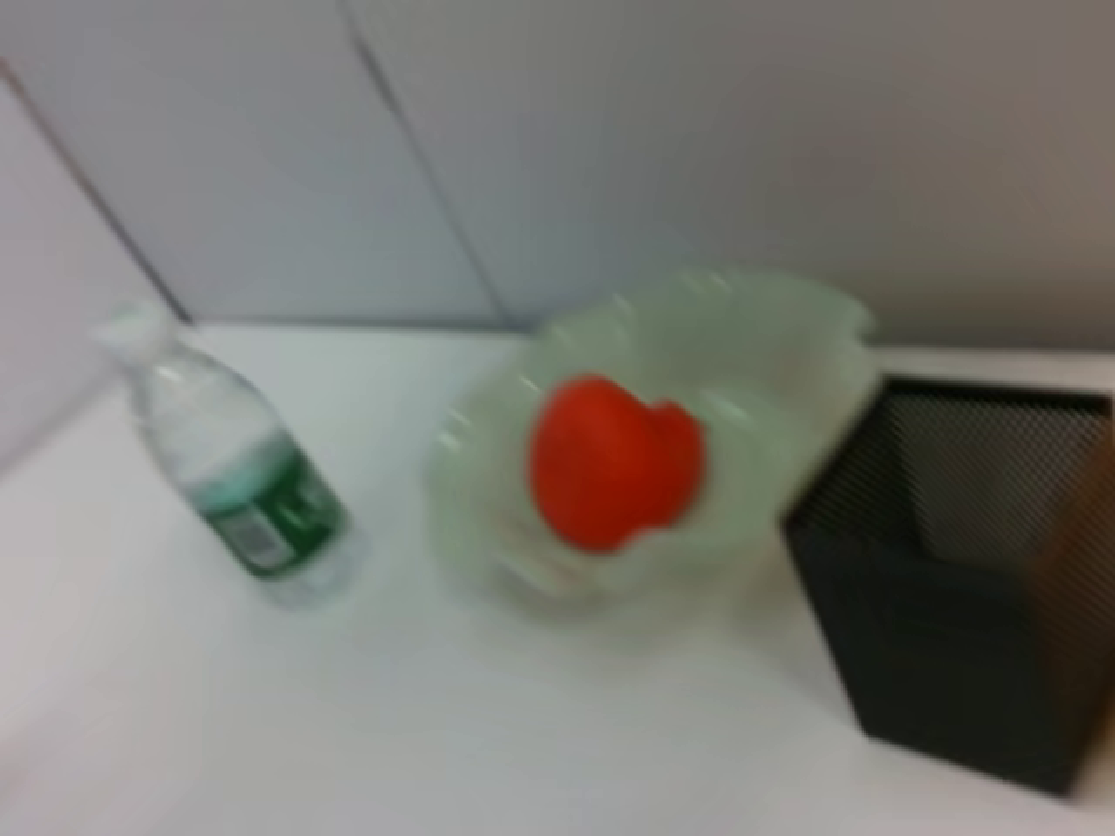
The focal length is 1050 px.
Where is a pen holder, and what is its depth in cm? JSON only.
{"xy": [959, 577], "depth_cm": 27.6}
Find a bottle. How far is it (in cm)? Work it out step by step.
Pixel: (246, 490)
Endpoints: (113, 319), (339, 582)
Span in the image = √((339 − 113)² + (582 − 319)²) = 347 px
Physical span ≈ 17.3 cm
Distance from the camera = focal length × physical span / span in the image = 1050 × 17.3 / 347 = 52.3 cm
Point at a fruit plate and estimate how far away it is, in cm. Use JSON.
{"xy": [784, 373], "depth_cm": 51.5}
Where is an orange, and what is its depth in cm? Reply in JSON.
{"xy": [614, 460], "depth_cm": 46.2}
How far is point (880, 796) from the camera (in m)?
0.349
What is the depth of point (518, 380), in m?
0.556
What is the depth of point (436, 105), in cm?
60.8
